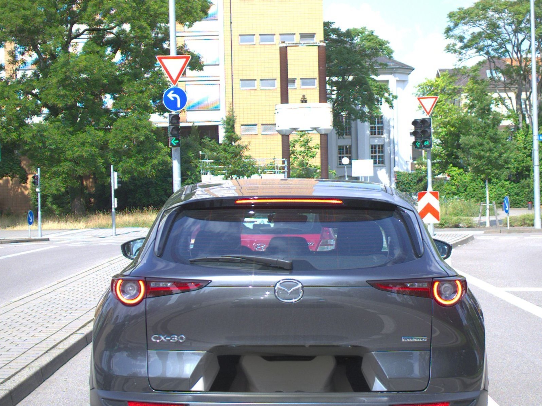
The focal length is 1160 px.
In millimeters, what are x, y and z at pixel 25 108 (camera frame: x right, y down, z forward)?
(-13551, -5207, 64241)

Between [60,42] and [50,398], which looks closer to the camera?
[50,398]

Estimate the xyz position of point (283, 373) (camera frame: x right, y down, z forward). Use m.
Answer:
(0.05, 0.70, 4.81)

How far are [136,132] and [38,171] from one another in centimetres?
620

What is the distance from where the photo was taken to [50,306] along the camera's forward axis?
13411 millimetres

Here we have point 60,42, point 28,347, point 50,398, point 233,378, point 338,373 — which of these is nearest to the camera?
point 233,378

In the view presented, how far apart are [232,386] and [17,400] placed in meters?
3.63

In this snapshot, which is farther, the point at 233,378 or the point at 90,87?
the point at 90,87

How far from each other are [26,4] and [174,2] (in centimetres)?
946

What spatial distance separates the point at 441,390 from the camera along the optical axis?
479 cm

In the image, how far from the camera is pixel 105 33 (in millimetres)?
78315

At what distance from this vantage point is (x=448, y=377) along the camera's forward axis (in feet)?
15.7

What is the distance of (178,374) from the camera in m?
4.77

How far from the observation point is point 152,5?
221 ft

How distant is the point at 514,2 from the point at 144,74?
26598mm

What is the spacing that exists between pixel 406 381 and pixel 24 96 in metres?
61.5

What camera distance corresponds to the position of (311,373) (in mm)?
4909

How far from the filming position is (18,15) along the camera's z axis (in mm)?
63651

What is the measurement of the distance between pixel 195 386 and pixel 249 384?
0.97 ft

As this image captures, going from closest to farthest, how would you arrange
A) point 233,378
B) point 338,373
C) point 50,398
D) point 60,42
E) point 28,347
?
point 233,378 → point 338,373 → point 50,398 → point 28,347 → point 60,42

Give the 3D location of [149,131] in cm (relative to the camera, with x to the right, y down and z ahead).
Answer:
(-699, -409, 6683)

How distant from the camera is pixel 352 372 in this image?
4.82 meters

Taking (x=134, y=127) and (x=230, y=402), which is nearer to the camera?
(x=230, y=402)
